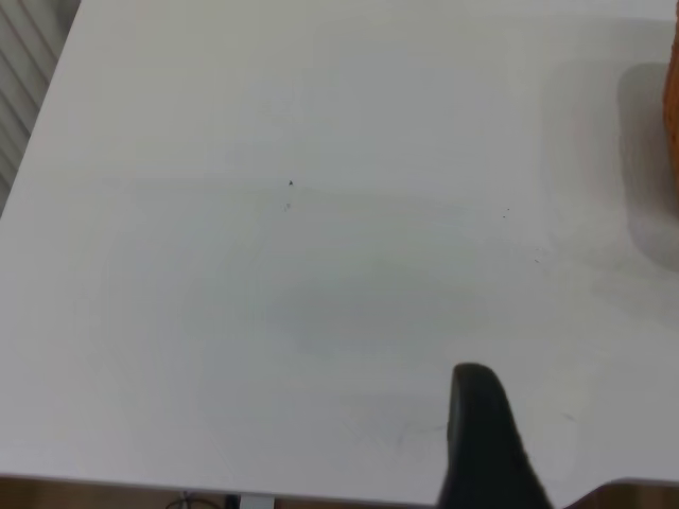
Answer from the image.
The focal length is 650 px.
The spot at pixel (572, 348) appears at a camera distance of 44.6 centimeters.
In the real scene, the spot at pixel (68, 267) and the spot at pixel (529, 298) are separated by 32.9 centimeters, point to point.
Looking through the camera, the spot at pixel (68, 267) is about 46.8 centimeters away.
